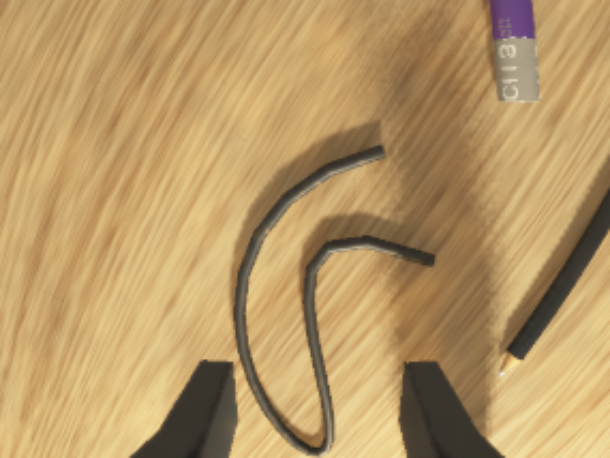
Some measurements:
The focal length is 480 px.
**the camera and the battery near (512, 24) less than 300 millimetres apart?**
yes

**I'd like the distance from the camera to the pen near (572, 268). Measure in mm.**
It's about 196 millimetres away.

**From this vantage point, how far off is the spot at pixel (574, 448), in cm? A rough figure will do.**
Roughly 23 centimetres.

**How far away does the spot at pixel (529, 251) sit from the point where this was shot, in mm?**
Approximately 205 millimetres.

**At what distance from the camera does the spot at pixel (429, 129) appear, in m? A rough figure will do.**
I'd say 0.19 metres.

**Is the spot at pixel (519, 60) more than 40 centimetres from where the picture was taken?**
no

